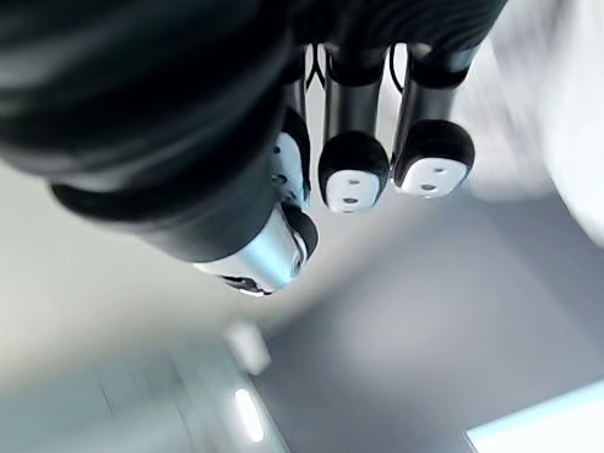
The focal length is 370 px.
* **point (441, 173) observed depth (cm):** 12.7
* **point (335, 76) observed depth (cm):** 12.7
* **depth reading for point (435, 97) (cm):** 11.8
